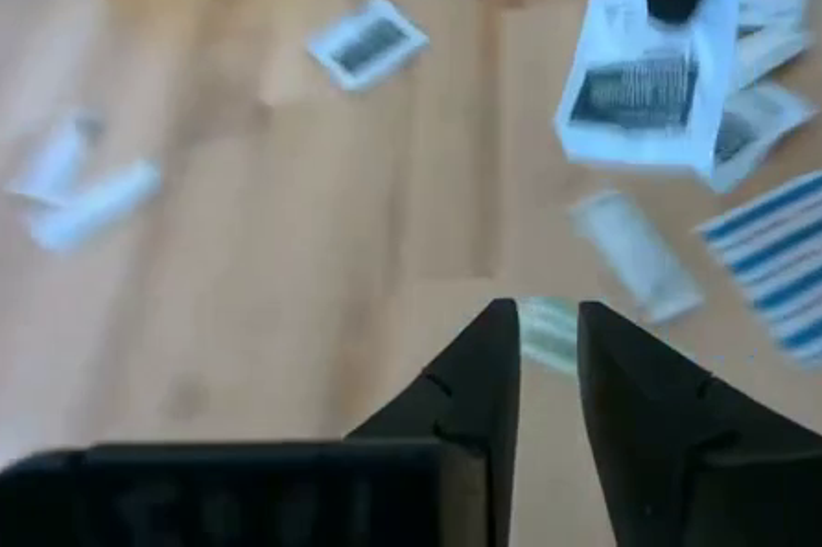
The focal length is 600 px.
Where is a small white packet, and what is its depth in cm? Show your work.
Location: (371, 41)
Opposite edges: (330, 71), (404, 18)
Size in the image = sqrt((404 - 330)**2 + (71 - 18)**2) = 91 px
Real size ~ 4.9 cm
Depth = focal length * real size / size in the image = 600 * 4.9 / 91 = 32.3 cm
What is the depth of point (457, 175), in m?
0.267
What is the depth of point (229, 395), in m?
0.235
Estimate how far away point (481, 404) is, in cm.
6.8
